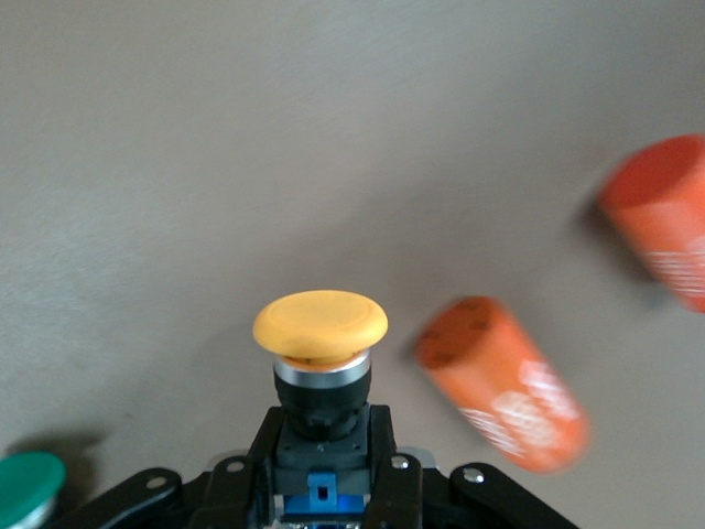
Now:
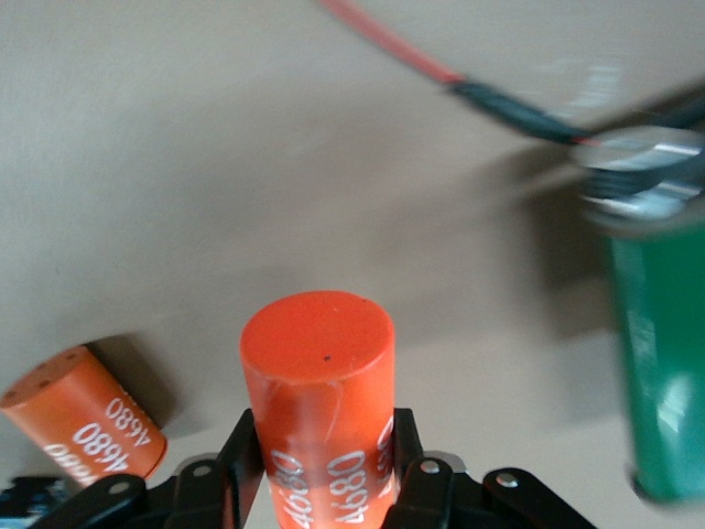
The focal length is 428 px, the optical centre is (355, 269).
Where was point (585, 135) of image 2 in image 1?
out of view
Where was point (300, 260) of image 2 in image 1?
[673, 115]
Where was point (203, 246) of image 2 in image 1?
[583, 129]
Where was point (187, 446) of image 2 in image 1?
hidden
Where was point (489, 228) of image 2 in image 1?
out of view
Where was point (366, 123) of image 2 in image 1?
out of view
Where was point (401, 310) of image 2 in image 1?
out of view
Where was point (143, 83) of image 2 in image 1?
out of view
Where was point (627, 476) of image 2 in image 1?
out of view
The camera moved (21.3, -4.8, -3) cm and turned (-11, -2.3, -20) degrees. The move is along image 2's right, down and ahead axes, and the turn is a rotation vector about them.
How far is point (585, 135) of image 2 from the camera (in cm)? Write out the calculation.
Match in image 1: out of view, so can't triangulate
Depth by eye ≈ 18.5 cm
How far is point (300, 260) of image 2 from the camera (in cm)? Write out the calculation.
Match in image 1: (673, 115)
Lens distortion: small
Corrected for the turn = (673, 115) rotated by (11, 2.3, 20) degrees = (775, 148)
Parallax in x = 775 - 300 = 475 px
Pixels from centre = 775 - 355 = 420 px
Depth = (focal length · move right - pixels from centre · move ahead) / parallax = (428 · 21.3 - 420 · (-3)) / 475 = (9116.4 - (-1260)) / 475 = 10376.4 / 475 = 21.8 cm
